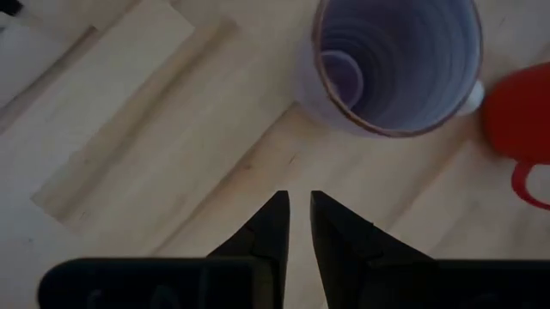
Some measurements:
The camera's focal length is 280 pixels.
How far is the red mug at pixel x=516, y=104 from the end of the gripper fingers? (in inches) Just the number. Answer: 8.5
